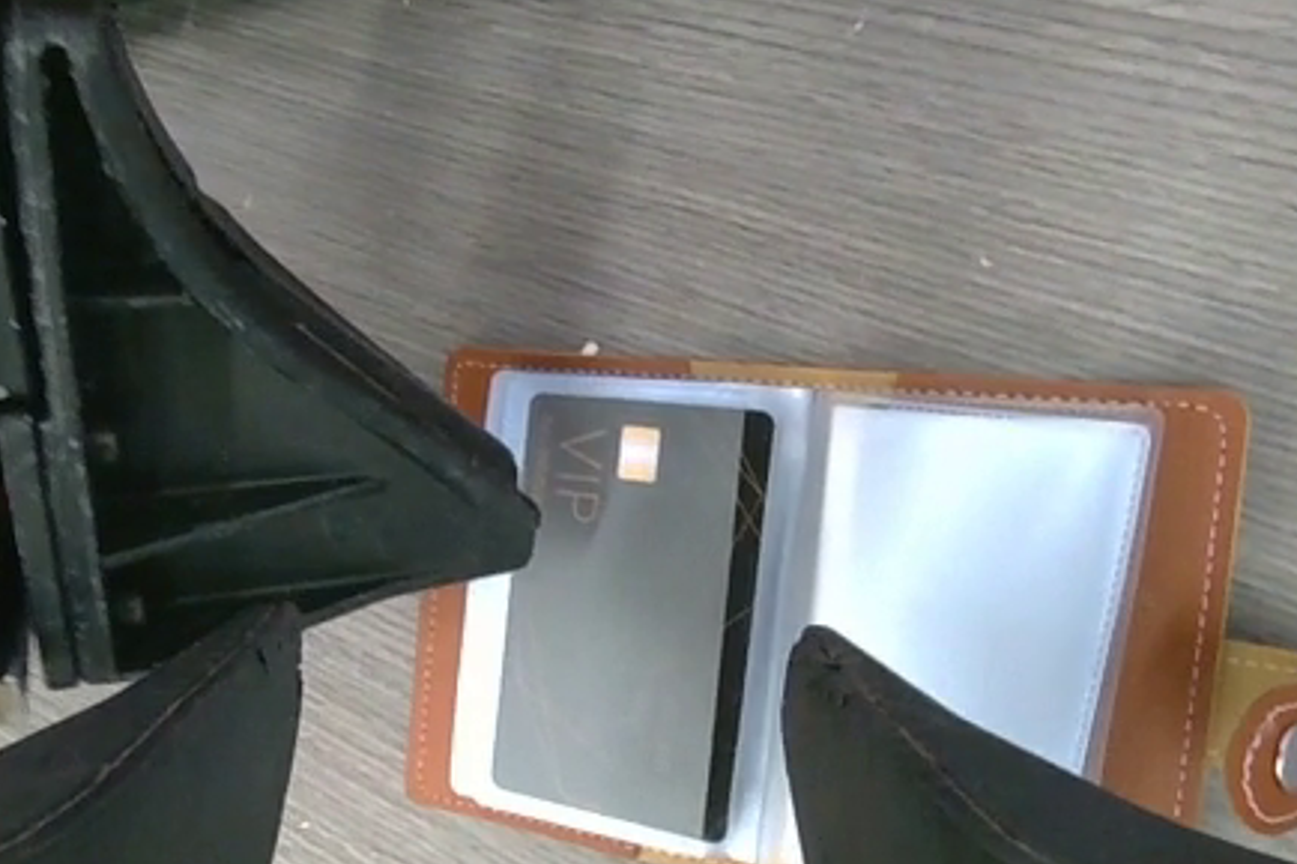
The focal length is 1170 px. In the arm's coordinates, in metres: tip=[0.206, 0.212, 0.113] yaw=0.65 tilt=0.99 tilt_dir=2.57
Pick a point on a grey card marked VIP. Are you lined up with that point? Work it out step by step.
Grey card marked VIP: pixel (629, 611)
Going straight down, the gripper lands at: (744, 610)
Gap right in the image ≈ -0.025 m
Gap up in the image ≈ -0.001 m
Image right, in the arm's axes = (cos(yaw), sin(yaw)) = (cos(0.65), sin(0.65)) = (0.796, 0.605)
Image up, in the arm's axes = (-sin(yaw), cos(yaw)) = (-0.605, 0.796)
Move = gap right × image right + gap up × image up = -0.025 × (0.796, 0.605) + (-0.001) × (-0.605, 0.796) = (-0.019, -0.016) m
New position = tip + move = (0.206, 0.212) + (-0.019, -0.016) = (0.187, 0.196) m
Distance to move = √((-0.019)² + (-0.016)²) = 0.025 m
Lined up (within 0.02 m)? 0.025 ≥ 0.02, so no
